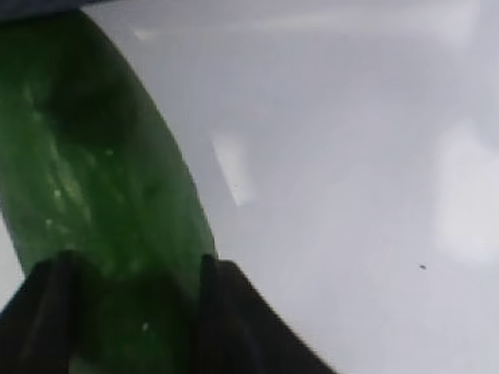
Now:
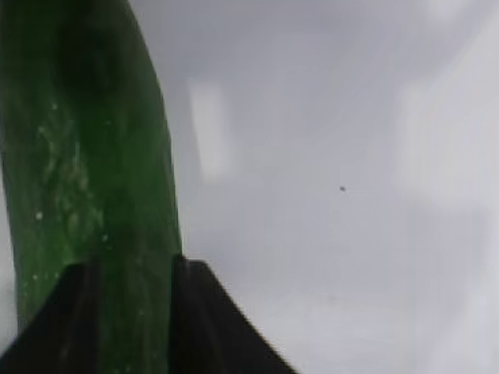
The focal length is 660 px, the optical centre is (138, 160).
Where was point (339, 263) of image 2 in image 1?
[423, 346]
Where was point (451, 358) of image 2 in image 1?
out of view
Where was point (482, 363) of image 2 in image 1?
out of view
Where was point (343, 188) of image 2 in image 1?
[429, 264]
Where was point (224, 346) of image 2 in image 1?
on the gripper
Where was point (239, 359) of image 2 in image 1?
on the gripper
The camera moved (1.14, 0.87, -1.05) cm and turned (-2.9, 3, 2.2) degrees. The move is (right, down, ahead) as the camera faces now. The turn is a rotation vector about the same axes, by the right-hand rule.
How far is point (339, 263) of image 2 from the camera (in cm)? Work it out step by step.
Same point in image 1: (423, 346)
Lens distortion: small
With the camera's turn undone = (423, 346) rotated by (2.9, -3, -2.2) degrees = (386, 297)
Parallax in x = 386 - 339 = 47 px
Pixels from centre = 386 - 138 = 248 px
Depth = (focal length * move right - pixels from centre * move ahead) / parallax = (660 * 1.14 - 248 * (-1.05)) / 47 = (752.4 - (-260.4)) / 47 = 1012.8 / 47 = 21.5 cm
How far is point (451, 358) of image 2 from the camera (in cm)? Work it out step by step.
Same point in image 1: out of view, so can't triangulate
Depth ~ 25.1 cm
